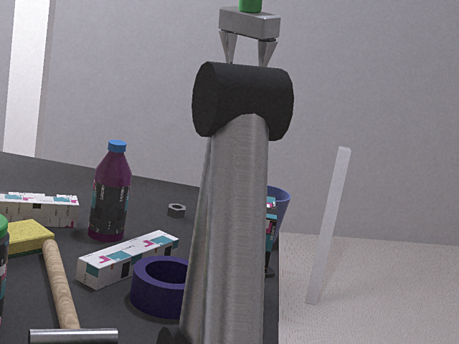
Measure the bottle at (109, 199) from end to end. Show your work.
Physical size ≈ 17.4 cm
Endpoints: (104, 242), (117, 140)
Size in pixels = √((117 - 104)² + (242 - 140)²) = 103 px
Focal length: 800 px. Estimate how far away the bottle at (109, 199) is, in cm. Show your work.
Distance = focal length × physical size / size in pixels = 800 × 17.4 / 103 = 135.1 cm
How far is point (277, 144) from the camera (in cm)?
391.6
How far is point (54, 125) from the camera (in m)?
3.667
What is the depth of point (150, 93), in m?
3.706
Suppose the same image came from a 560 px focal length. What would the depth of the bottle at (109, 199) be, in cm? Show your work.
Distance = focal length × physical size / size in pixels = 560 × 17.4 / 103 = 94.6 cm
